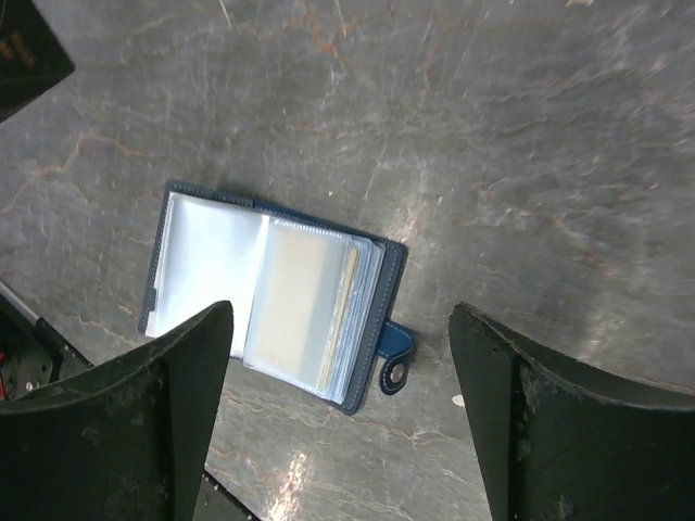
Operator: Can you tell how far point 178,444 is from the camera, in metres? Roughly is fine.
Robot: It's roughly 0.10 m from the lens.
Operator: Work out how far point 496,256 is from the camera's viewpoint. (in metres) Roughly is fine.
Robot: Roughly 0.21 m.
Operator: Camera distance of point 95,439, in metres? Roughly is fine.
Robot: Maybe 0.07 m.
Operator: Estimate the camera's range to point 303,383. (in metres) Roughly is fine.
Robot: Estimated at 0.25 m.
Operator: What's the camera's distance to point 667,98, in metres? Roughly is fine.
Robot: It's roughly 0.18 m from the lens.
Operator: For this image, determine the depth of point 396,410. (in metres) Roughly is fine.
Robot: Maybe 0.24 m.
